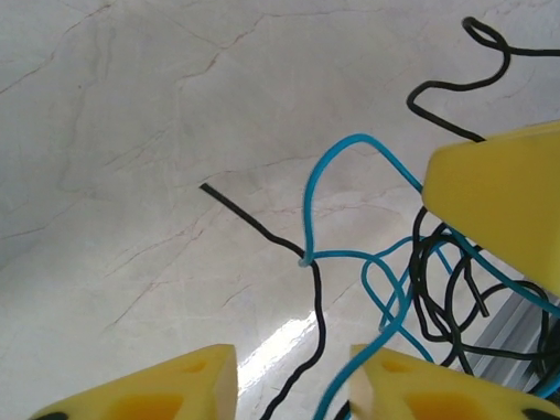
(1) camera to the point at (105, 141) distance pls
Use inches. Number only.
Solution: 7.6
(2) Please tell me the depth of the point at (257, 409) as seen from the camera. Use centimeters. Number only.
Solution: 21.2
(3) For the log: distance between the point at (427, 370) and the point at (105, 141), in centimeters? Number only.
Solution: 16.7
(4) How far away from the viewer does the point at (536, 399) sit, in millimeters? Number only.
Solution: 66
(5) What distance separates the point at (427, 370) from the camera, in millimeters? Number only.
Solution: 76
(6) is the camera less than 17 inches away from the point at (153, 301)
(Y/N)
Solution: Y
